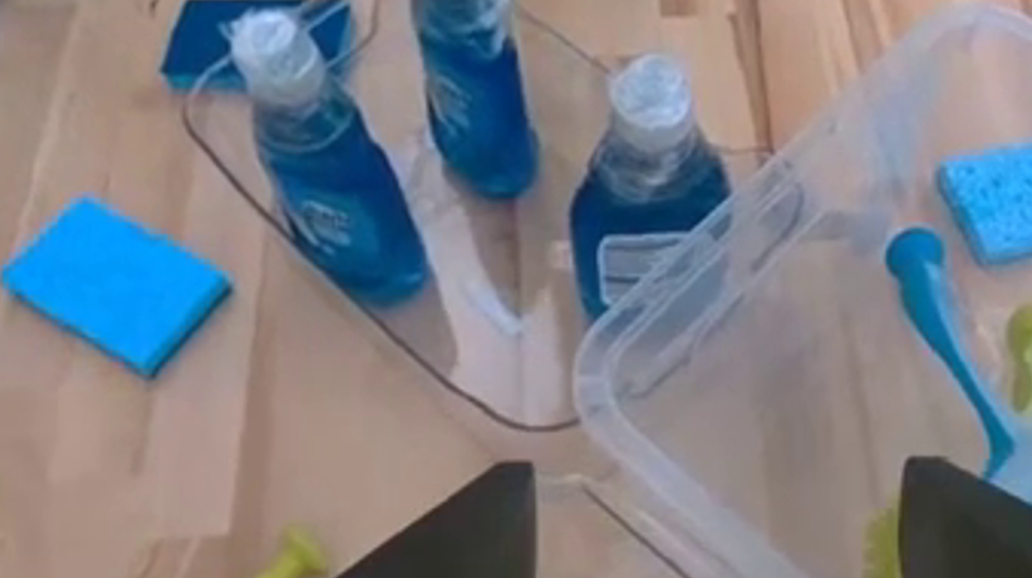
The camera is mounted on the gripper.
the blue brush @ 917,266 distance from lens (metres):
0.469
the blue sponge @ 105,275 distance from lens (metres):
0.512
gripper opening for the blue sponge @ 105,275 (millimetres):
62
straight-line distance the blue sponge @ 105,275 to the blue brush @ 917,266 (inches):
16.2
